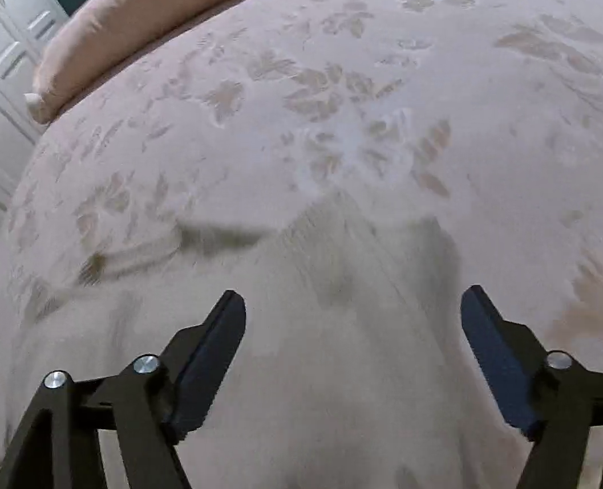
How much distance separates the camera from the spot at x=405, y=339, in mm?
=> 188 mm
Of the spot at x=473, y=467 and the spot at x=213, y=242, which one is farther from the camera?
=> the spot at x=213, y=242
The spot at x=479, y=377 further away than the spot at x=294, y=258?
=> no
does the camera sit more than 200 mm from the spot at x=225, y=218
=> yes
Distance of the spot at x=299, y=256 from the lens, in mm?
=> 241 mm
